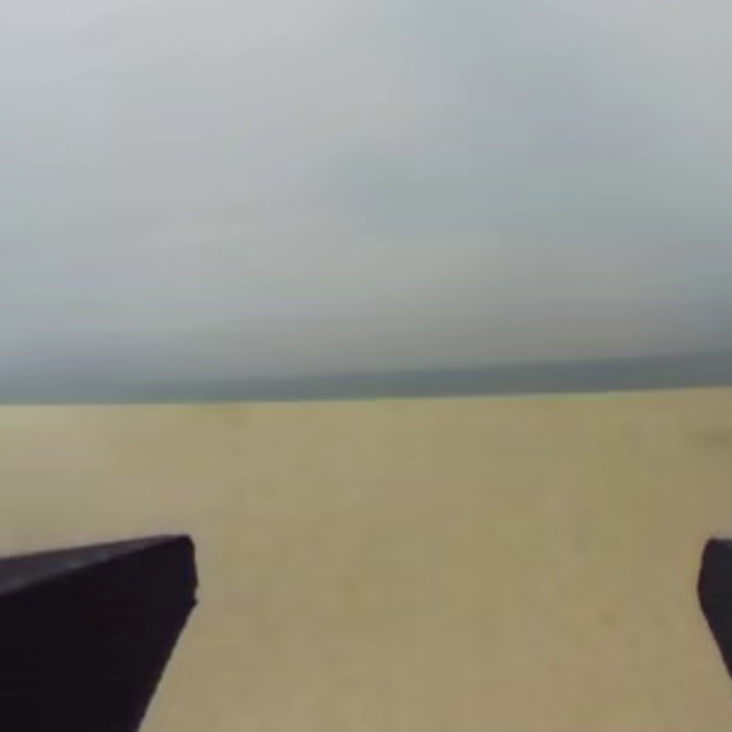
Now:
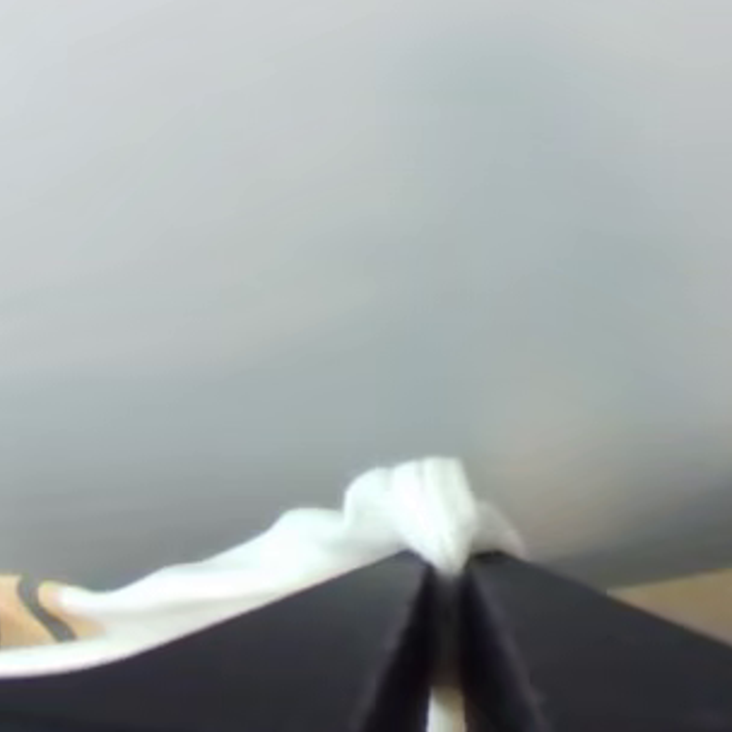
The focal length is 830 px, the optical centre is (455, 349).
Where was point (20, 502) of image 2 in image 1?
[71, 230]
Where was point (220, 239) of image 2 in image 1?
out of view
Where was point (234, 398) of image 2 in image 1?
[357, 106]
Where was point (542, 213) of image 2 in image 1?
out of view
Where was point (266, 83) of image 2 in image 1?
out of view
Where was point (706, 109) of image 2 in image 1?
out of view
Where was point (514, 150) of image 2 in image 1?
out of view
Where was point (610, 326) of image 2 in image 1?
out of view
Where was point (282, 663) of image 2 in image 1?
on the gripper
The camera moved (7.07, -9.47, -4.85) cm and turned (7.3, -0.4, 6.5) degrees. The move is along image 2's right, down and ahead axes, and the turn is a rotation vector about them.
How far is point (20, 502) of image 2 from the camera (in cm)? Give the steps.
In image 1: (71, 230)
Lens distortion: too large to triangulate
Depth ≈ 52.0 cm
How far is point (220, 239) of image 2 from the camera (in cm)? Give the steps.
In image 1: out of view, so can't triangulate
Depth ≈ 40.8 cm
